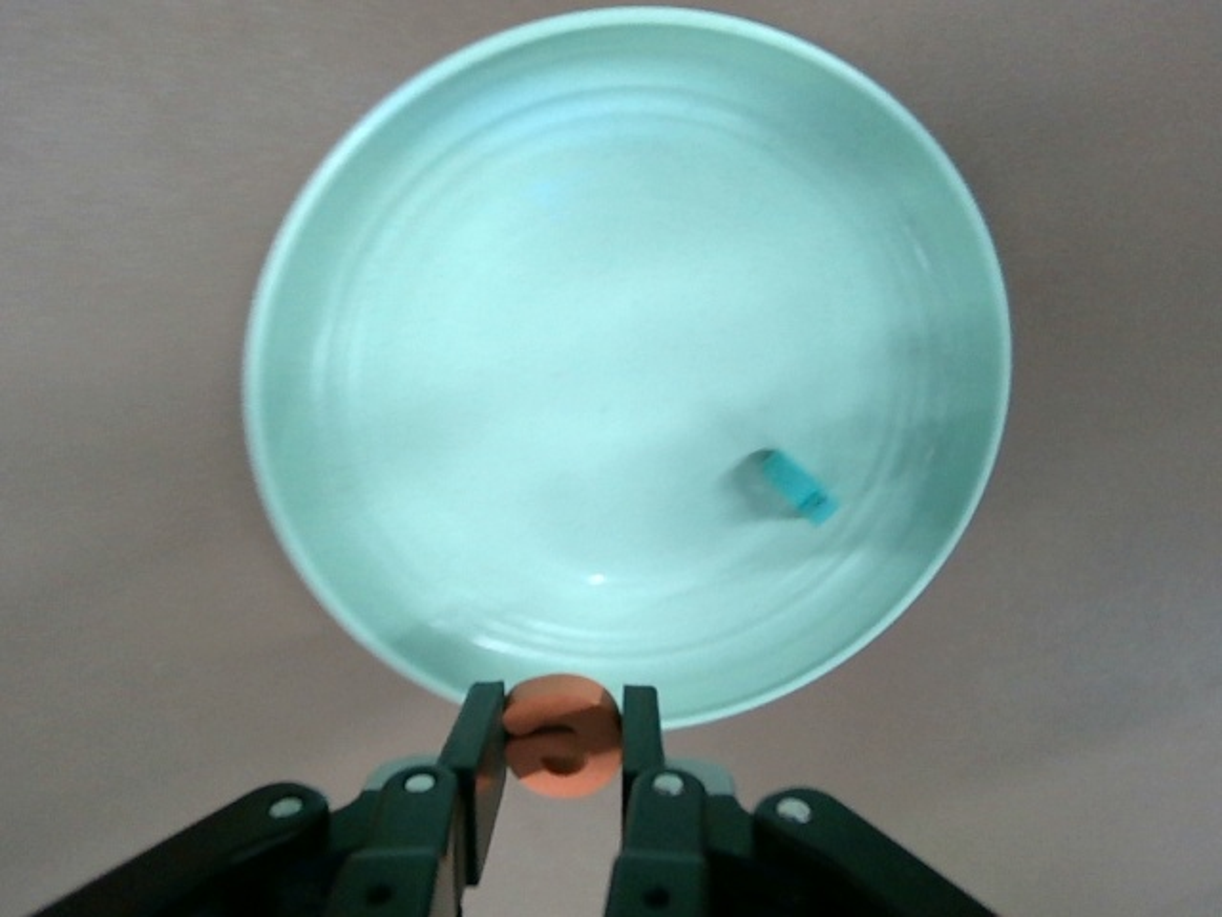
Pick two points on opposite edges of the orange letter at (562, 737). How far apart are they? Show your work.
Real span ≈ 2.5 cm
Endpoints: (562, 675), (562, 797)
Span in pixels = 797 - 675 = 122 px
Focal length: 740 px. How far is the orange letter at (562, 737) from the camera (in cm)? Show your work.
Distance from the camera = focal length × real span / span in pixels = 740 × 2.5 / 122 = 15.2 cm
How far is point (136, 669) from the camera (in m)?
0.24
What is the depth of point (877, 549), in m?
0.23
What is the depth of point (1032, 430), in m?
0.23
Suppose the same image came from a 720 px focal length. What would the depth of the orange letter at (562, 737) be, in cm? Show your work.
Distance from the camera = focal length × real span / span in pixels = 720 × 2.5 / 122 = 14.8 cm
